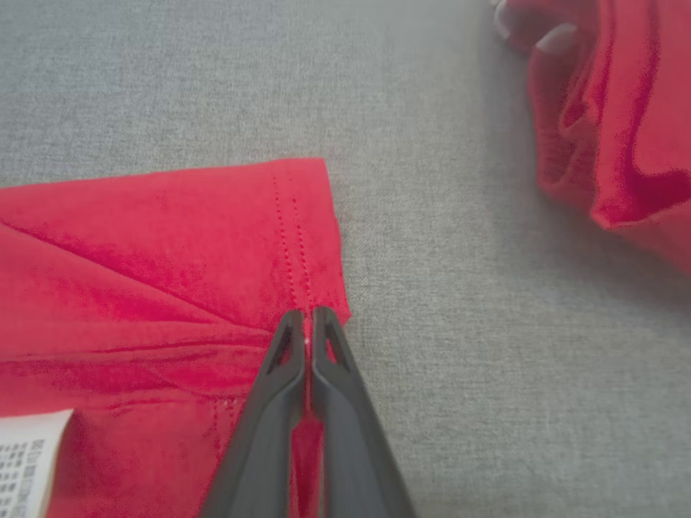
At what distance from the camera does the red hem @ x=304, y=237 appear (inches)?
4.4 in

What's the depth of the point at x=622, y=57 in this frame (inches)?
3.8 in

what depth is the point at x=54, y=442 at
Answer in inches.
3.0 in

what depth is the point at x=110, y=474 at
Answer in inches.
3.3 in

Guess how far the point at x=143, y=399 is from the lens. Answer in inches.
3.7 in

